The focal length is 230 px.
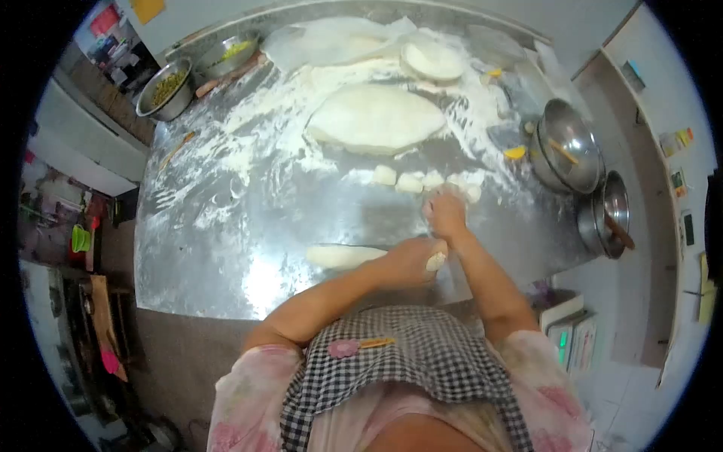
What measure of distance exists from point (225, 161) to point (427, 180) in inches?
21.50

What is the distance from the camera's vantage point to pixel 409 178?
0.536 metres

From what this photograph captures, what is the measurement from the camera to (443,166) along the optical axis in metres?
0.563

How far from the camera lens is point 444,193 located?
46.9cm

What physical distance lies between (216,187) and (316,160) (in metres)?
0.293

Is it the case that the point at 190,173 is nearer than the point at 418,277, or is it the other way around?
the point at 418,277

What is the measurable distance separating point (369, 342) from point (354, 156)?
0.438 m

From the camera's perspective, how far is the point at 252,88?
0.588 metres

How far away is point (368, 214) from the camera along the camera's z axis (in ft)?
1.761

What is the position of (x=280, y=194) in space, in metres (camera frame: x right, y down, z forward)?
(-0.218, -0.080, 0.529)

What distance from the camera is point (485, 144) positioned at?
582 mm

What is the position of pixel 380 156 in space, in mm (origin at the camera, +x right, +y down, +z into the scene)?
(26, -178, 562)

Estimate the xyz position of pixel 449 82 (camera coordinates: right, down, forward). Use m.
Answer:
(0.257, -0.471, 0.616)

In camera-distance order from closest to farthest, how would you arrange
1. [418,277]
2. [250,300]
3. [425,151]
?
1. [418,277]
2. [250,300]
3. [425,151]

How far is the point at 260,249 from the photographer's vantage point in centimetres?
50.4

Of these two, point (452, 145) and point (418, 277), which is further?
point (452, 145)

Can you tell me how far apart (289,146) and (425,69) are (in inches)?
18.16

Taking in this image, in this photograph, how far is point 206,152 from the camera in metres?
0.541

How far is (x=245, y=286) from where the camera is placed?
19.24 inches

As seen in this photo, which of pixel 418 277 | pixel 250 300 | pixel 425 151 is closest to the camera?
pixel 418 277

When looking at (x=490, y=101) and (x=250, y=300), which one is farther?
(x=490, y=101)

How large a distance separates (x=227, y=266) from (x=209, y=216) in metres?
0.145

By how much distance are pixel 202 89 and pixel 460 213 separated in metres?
0.969
